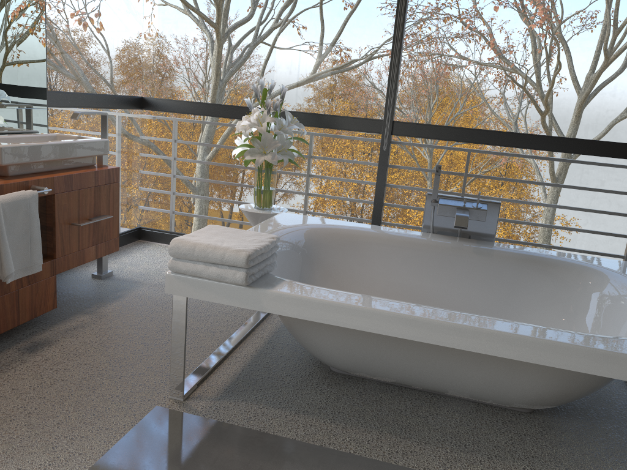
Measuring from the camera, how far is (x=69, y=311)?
277 cm

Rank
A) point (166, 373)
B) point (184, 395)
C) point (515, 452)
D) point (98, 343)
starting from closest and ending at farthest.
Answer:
1. point (515, 452)
2. point (184, 395)
3. point (166, 373)
4. point (98, 343)

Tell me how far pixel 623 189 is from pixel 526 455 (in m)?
3.58

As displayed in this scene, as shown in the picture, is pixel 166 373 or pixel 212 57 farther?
pixel 212 57

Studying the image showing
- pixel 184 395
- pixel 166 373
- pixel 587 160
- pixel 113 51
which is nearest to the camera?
pixel 184 395

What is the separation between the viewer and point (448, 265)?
2.81 m

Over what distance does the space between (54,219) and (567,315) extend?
249cm

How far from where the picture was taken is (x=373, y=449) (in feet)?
6.17

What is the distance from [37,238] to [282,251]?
1091 millimetres

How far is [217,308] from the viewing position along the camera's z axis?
299 centimetres

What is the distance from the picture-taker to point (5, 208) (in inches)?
85.0

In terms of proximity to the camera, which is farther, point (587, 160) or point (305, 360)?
point (587, 160)

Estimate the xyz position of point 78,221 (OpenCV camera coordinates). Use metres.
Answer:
(-1.18, -0.04, 2.74)

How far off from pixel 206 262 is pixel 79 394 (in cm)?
72

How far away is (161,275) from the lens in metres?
3.44

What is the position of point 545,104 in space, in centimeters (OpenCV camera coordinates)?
(592, -317, 1382)

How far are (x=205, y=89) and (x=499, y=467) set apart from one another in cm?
4325

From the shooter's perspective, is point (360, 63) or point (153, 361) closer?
point (153, 361)

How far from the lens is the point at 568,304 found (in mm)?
2608

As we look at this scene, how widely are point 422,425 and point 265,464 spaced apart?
0.64m

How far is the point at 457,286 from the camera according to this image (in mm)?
2787

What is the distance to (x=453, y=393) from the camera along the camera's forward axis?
219cm

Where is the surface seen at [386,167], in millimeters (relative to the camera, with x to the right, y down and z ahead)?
(482, -410, 3577)
